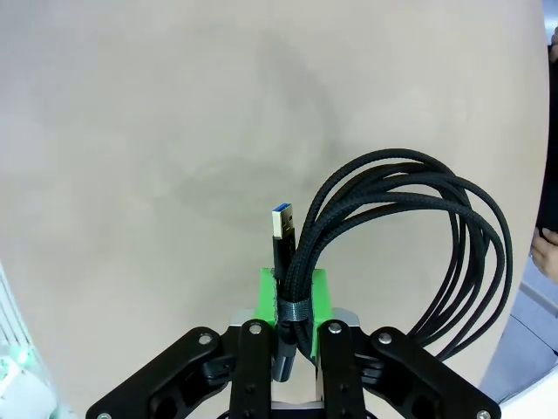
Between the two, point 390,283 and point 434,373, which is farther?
point 390,283

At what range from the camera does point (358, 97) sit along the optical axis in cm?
22.6

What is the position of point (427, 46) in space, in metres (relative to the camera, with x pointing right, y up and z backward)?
(0.126, 0.144, -0.220)

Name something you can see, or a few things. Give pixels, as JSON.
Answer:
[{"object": "coiled black cable", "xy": [401, 236]}]

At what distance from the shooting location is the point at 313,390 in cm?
31.0

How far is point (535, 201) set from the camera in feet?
0.938

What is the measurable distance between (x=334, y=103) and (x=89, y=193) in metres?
0.203

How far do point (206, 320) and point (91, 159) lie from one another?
167 millimetres

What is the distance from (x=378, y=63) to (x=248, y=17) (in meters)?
0.107

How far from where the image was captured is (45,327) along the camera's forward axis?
0.242 m

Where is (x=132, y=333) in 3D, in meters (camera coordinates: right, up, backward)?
(-0.139, -0.111, -0.257)

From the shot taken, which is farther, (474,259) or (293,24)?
(293,24)

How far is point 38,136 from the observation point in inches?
7.65

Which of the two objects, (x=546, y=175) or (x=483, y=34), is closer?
(x=483, y=34)

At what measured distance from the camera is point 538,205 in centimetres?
29.0

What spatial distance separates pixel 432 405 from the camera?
0.233 ft

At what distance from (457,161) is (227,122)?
20.4cm

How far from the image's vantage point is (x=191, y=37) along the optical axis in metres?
0.195
